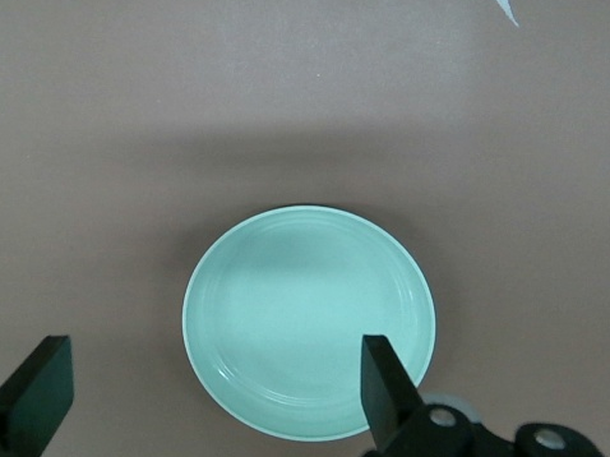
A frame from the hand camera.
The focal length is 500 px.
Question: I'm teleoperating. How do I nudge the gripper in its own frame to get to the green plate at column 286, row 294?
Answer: Right by 0.041 meters; down by 0.069 meters; forward by 0.238 meters

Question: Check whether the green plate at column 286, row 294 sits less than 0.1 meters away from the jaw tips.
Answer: No

